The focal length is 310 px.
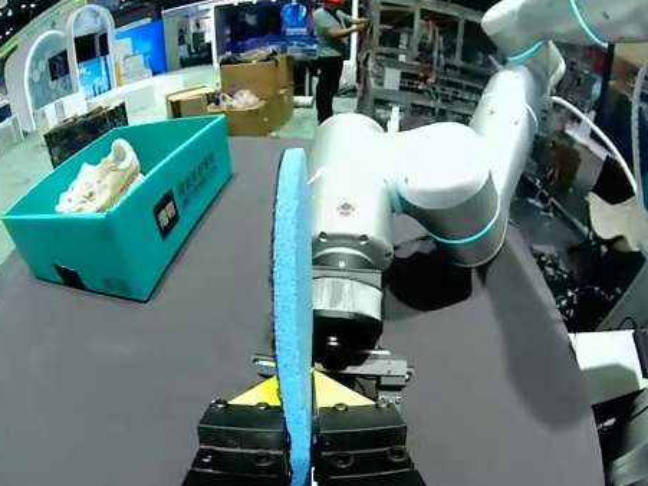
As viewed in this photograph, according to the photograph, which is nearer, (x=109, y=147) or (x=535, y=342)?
(x=535, y=342)

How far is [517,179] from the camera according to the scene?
338 millimetres

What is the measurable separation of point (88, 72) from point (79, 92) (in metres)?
0.941

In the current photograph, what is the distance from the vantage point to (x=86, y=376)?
0.258m

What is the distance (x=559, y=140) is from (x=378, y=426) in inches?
113.19

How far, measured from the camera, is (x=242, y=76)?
2511 mm

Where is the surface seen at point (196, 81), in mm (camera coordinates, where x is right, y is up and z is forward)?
(-2171, 2839, 4407)

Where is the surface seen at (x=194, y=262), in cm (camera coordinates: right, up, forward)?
(-19.2, -2.7, 42.4)

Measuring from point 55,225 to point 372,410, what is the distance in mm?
416

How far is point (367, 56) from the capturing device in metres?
1.964

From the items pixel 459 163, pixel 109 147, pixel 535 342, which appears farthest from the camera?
pixel 109 147

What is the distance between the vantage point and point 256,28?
15.659 feet

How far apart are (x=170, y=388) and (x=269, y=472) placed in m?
0.274

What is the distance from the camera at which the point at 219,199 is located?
0.567 meters

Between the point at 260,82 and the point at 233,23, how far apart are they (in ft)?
12.451

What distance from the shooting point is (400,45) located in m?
1.830

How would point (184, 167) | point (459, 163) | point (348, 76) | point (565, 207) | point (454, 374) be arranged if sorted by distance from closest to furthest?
point (459, 163), point (454, 374), point (184, 167), point (565, 207), point (348, 76)

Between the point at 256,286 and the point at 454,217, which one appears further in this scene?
the point at 256,286

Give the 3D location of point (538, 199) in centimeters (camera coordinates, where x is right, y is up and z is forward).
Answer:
(193.3, 42.9, 224.0)

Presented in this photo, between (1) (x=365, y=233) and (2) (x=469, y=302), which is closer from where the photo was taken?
(1) (x=365, y=233)

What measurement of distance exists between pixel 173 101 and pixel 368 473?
12.381ft

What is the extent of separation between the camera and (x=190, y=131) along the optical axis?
0.569m

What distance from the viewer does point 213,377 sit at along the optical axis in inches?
11.30
